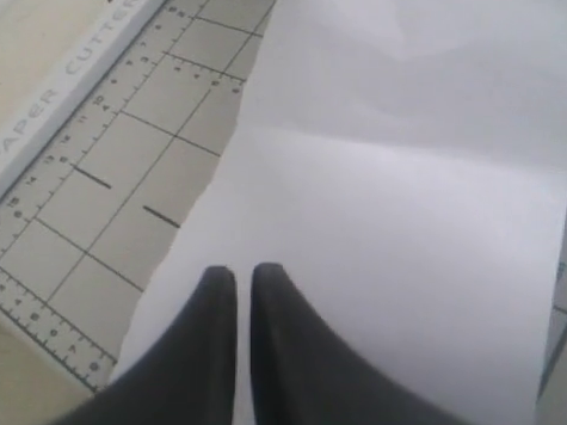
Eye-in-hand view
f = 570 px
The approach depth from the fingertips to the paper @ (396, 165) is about six centimetres.
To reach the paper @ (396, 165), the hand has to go right.
